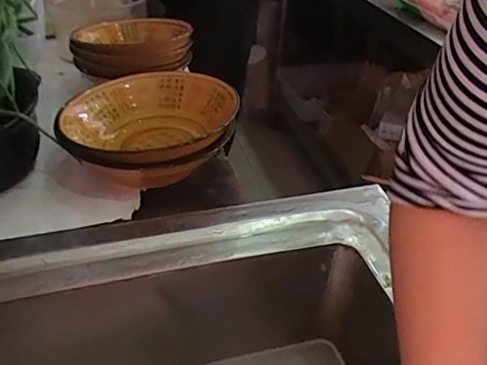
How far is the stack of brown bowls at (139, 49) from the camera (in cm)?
70.2
